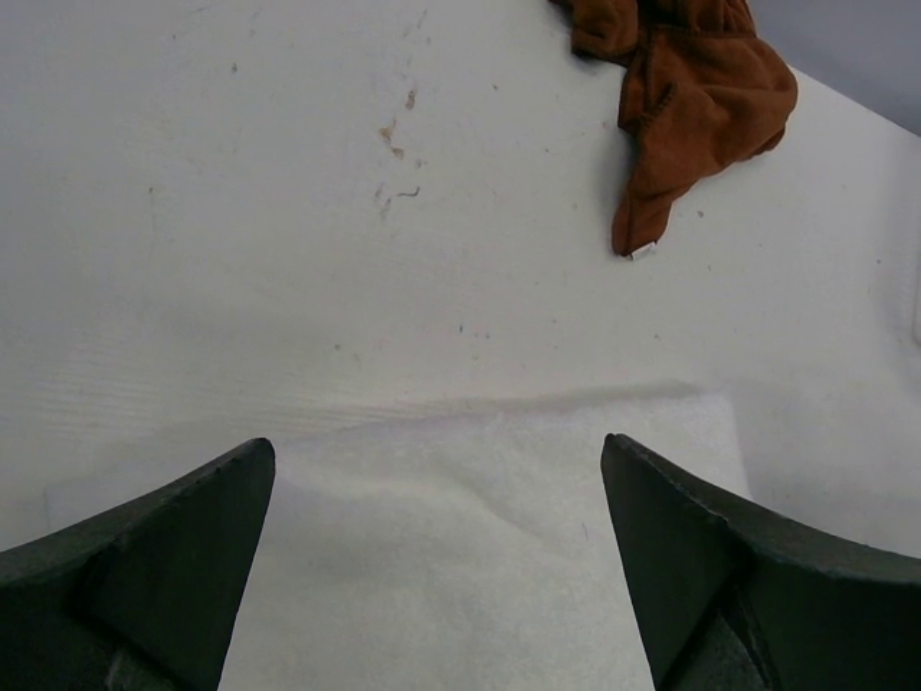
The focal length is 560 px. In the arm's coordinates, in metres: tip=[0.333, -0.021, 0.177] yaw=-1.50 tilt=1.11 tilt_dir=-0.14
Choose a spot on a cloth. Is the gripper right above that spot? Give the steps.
Cloth: at (436, 553)
Going straight down, the gripper lands at: (332, 460)
Offset right in the image ≈ 0.056 m
Offset up in the image ≈ -0.047 m
Image right, in the arm's axes = (cos(yaw), sin(yaw)) = (cos(-1.50), sin(-1.50)) = (0.071, -0.997)
Image up, in the arm's axes = (-sin(yaw), cos(yaw)) = (0.997, 0.071)
Move = offset right · image right + offset up · image up = 0.056 · (0.071, -0.997) + (-0.047) · (0.997, 0.071) = (-0.043, -0.059) m
New position = tip + move = (0.333, -0.021) + (-0.043, -0.059) = (0.290, -0.080) m
Distance to move = √((-0.043)² + (-0.059)²) = 0.073 m
Lined up (within 0.02 m)? 0.073 ≥ 0.02, so no
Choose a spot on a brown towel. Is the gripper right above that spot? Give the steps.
Brown towel: at (708, 94)
Going straight down, the gripper lands at: (332, 460)
Offset right in the image ≈ 0.275 m
Offset up in the image ≈ 0.287 m
Image right, in the arm's axes = (cos(yaw), sin(yaw)) = (cos(-1.50), sin(-1.50)) = (0.071, -0.997)
Image up, in the arm's axes = (-sin(yaw), cos(yaw)) = (0.997, 0.071)
Move = offset right · image right + offset up · image up = 0.275 · (0.071, -0.997) + 0.287 · (0.997, 0.071) = (0.306, -0.254) m
New position = tip + move = (0.333, -0.021) + (0.306, -0.254) = (0.639, -0.275) m
Distance to move = √(0.306² + (-0.254)²) = 0.398 m
Lined up (within 0.02 m)? 0.398 ≥ 0.02, so no
